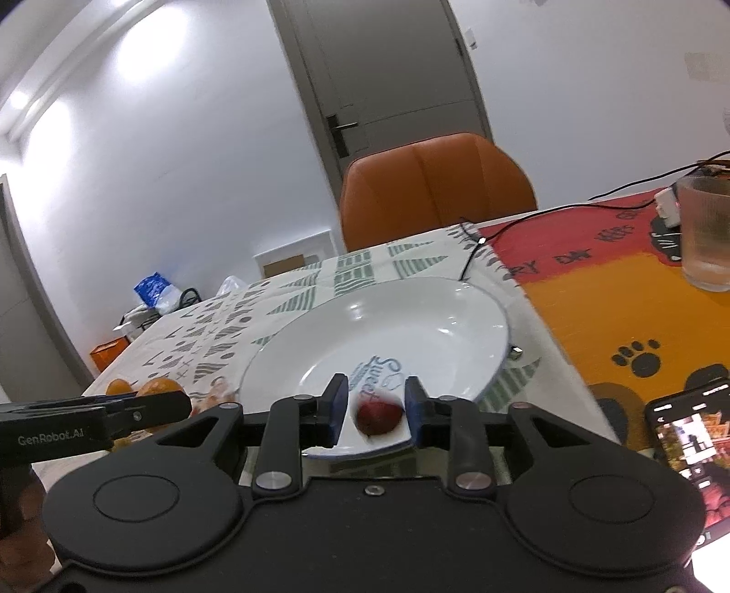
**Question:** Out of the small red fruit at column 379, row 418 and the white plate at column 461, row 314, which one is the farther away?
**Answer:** the white plate

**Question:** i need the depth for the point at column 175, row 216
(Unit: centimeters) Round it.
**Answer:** 174 centimeters

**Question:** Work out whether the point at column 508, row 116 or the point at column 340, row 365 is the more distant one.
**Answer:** the point at column 508, row 116

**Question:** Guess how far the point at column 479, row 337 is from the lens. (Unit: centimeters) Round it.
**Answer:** 24 centimeters

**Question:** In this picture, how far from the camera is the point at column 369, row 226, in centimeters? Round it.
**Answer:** 77 centimeters

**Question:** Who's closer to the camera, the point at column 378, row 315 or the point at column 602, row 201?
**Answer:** the point at column 378, row 315

